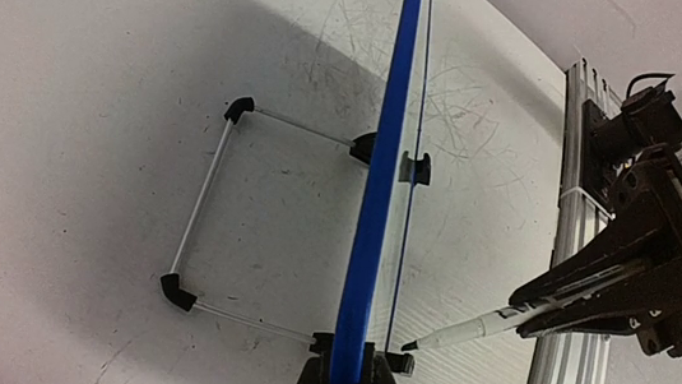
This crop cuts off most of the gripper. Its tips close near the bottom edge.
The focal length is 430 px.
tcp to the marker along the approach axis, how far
6.0 cm
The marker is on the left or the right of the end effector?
right
